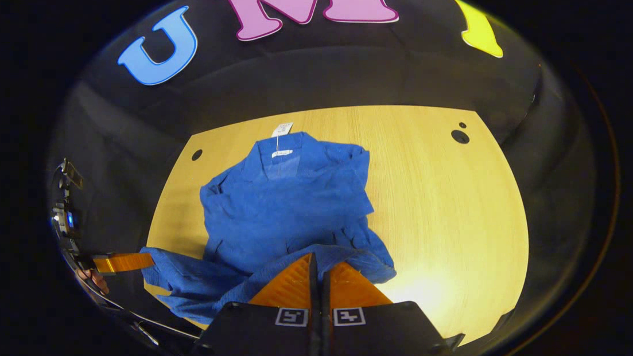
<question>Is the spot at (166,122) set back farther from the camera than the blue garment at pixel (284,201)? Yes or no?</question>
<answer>Yes.</answer>
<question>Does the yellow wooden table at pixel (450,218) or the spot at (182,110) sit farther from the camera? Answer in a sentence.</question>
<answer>The spot at (182,110) sits farther back.</answer>
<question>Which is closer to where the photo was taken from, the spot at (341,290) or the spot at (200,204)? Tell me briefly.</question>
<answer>Should be the spot at (341,290).</answer>
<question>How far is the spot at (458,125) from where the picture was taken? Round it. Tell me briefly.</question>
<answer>Roughly 42 cm.</answer>
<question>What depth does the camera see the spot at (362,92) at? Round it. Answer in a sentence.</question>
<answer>It's 47 cm away.</answer>
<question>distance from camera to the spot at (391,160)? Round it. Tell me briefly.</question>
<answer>Roughly 40 cm from the viewpoint.</answer>
